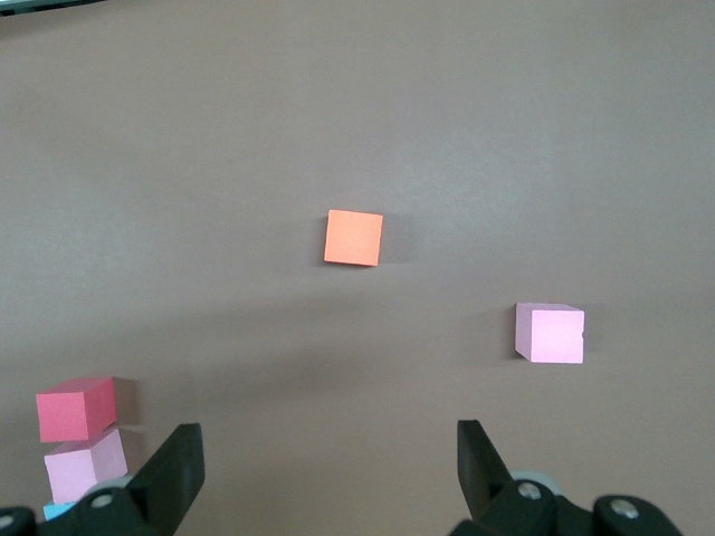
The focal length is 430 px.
**How far do I shift left or right to line up with the pink block @ (550, 328) (inches)? Number only. Positive means right.**
+9.1

**Forward distance along the tool axis, fingertips to the pink block @ (550, 328) (inches)? Number only.**
12.8

**What is the two-direction offset between the gripper axis and the orange block @ (353, 237) (inches)? Number only. Use signs: + is right and up.**
+0.3, +2.3

**Checking: how far is the orange block @ (353, 237) from my camera right now (inches)? Number only.**
19.5

